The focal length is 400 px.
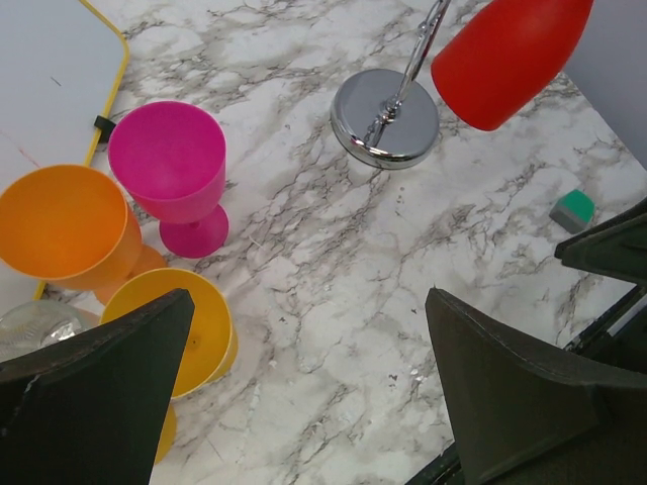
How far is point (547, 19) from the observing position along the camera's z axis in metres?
0.271

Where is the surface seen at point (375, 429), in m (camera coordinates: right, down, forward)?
(0.051, 0.193, 0.417)

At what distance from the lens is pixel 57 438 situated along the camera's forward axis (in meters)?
0.075

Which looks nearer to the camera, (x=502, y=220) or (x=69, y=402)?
(x=69, y=402)

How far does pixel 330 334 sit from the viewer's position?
1.436 ft

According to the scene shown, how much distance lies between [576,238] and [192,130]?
13.61 inches

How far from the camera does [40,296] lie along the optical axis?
0.377 m

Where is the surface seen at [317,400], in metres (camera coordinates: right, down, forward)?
(-0.009, 0.161, 0.415)

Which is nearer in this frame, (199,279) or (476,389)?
(476,389)

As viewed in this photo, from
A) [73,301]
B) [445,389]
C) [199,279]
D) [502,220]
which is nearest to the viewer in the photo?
[445,389]

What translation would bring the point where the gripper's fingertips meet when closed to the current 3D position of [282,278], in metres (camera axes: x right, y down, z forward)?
(-0.043, 0.016, 0.298)

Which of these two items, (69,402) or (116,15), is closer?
(69,402)

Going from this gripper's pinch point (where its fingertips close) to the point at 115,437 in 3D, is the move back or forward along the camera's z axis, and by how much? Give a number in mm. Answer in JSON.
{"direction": "back", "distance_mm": 54}

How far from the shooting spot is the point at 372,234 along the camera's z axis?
1.586 feet

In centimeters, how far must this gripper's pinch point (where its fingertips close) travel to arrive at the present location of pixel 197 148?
23.5

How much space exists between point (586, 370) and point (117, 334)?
10.4cm

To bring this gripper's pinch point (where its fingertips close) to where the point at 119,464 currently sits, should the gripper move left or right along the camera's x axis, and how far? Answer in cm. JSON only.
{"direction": "left", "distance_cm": 4.5}

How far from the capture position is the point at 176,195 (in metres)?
0.371

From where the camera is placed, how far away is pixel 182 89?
19.52 inches

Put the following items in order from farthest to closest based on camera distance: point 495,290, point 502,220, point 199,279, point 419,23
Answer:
point 419,23 > point 502,220 > point 495,290 > point 199,279

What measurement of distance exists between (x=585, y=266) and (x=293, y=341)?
11.03 inches

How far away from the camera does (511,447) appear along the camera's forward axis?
0.083 m

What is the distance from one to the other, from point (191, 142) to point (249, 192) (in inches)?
5.60

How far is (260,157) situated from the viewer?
0.487 metres

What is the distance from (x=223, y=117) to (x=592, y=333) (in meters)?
0.541

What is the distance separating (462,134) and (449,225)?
0.143m

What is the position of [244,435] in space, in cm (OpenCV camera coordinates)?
(-8.2, 18.8, 39.2)
